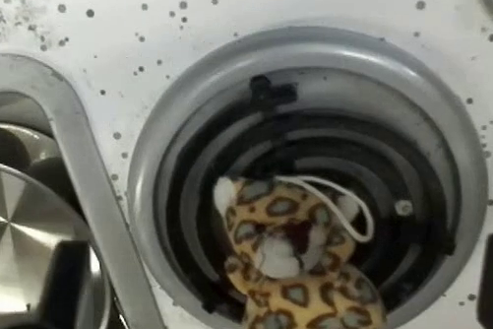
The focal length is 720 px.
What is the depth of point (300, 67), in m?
0.249
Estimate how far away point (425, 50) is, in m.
0.249
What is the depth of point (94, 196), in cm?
28.6
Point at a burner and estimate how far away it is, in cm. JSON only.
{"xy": [306, 100], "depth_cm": 25.2}
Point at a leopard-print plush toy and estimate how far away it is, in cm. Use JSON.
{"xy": [311, 296], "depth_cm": 24.4}
